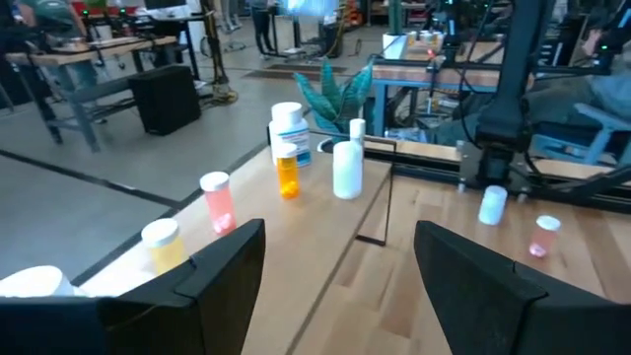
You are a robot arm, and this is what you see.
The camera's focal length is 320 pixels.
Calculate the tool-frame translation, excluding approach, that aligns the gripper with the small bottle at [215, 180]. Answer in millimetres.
109 to the left, 51 down
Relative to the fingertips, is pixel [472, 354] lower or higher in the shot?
lower
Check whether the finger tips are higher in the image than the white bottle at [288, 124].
no
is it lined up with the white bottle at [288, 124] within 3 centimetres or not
no
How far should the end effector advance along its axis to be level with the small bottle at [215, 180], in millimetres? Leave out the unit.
193
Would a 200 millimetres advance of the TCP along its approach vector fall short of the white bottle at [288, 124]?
yes
